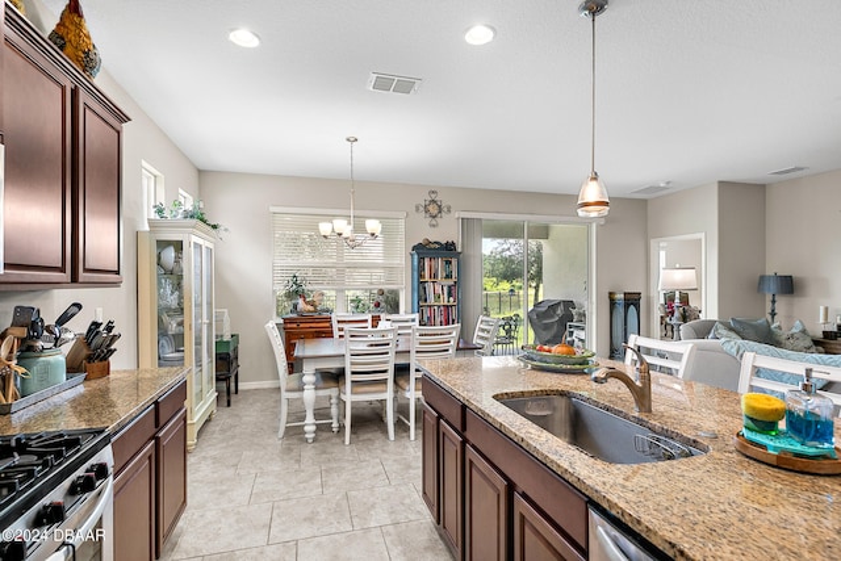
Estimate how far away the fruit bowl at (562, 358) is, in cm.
217.3
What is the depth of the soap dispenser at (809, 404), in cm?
103.7
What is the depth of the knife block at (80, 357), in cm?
212.9
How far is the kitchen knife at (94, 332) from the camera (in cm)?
213.1
